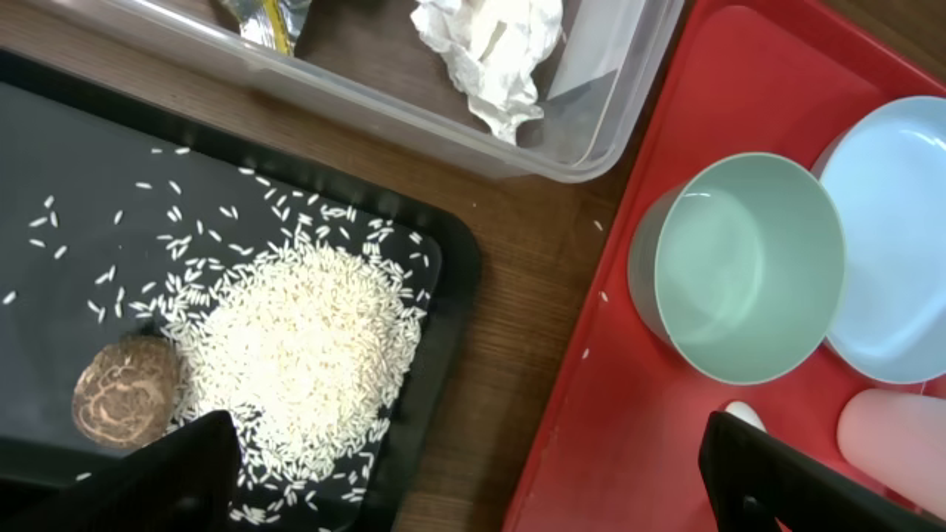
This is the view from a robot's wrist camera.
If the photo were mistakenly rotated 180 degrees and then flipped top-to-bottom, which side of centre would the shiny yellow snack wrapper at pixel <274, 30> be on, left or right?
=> right
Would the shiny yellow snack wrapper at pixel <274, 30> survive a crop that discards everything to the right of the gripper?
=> yes
